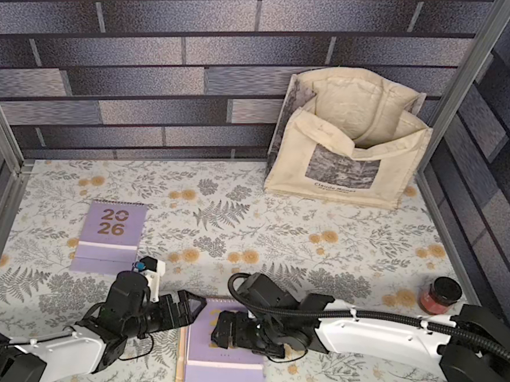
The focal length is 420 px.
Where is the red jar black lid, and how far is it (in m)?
(443, 292), 0.921 m
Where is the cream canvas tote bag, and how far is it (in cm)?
(357, 137), 113.5 cm
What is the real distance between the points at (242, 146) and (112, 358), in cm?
74.9
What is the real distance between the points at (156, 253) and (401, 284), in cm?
58.5
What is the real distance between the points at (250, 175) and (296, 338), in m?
0.649
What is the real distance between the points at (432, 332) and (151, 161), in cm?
89.8
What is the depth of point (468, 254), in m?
1.043
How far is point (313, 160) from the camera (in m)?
1.065
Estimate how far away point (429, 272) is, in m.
1.002
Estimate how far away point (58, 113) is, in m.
1.148
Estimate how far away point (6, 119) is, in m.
1.154
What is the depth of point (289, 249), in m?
1.047
